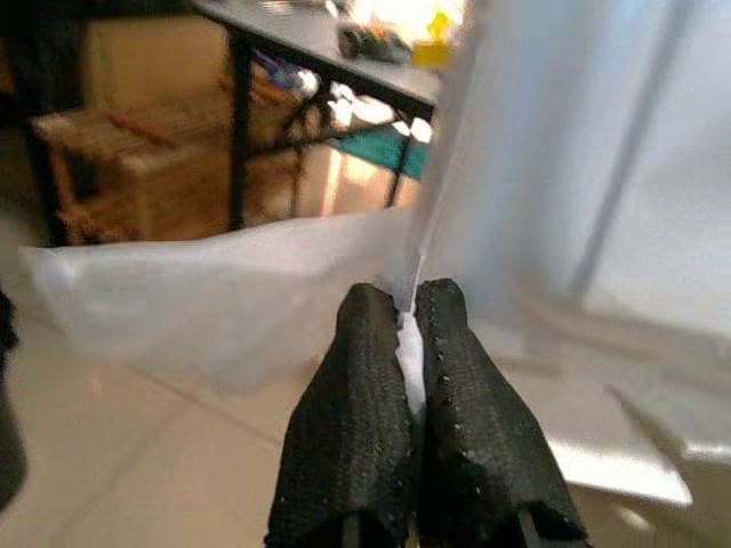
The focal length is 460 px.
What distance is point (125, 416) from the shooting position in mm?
854

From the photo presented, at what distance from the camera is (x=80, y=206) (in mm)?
895

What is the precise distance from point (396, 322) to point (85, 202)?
1015mm

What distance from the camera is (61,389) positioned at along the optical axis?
0.864 m

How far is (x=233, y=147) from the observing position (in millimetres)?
807

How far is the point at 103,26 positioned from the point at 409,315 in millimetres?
1018

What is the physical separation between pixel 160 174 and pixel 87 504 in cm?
56.8

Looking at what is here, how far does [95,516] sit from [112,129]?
660mm

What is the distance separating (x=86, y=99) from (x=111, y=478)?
68.8cm

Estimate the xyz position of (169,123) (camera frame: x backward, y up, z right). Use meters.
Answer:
(-0.867, 0.271, -0.368)

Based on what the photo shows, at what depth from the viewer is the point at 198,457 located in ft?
2.707

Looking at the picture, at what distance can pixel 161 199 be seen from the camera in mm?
833

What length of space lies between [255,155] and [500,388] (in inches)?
32.52

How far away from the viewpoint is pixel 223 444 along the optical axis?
0.845m

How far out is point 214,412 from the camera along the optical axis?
885mm

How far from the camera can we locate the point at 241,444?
33.41 inches

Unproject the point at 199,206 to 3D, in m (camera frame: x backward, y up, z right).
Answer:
(-0.935, 0.126, -0.337)

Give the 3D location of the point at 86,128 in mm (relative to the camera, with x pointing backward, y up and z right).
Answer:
(-814, 246, -493)
